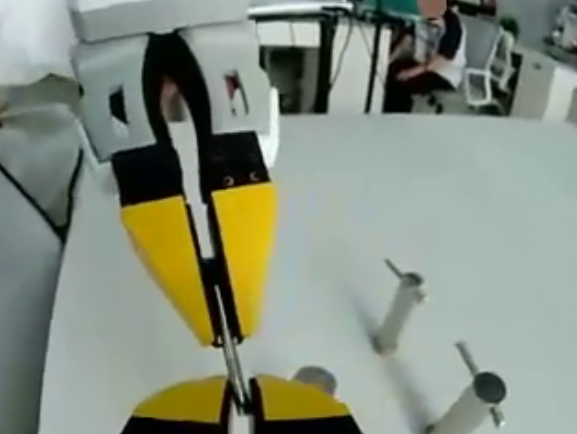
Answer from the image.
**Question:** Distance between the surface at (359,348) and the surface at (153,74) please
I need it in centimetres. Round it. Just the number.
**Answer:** 21

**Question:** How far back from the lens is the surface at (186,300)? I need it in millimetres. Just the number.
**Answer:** 111

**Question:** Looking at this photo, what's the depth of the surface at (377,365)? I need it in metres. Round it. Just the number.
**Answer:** 0.24

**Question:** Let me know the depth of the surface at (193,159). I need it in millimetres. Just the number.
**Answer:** 453

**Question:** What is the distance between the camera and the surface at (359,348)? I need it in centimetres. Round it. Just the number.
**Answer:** 25

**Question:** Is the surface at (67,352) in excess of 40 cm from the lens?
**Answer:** No.

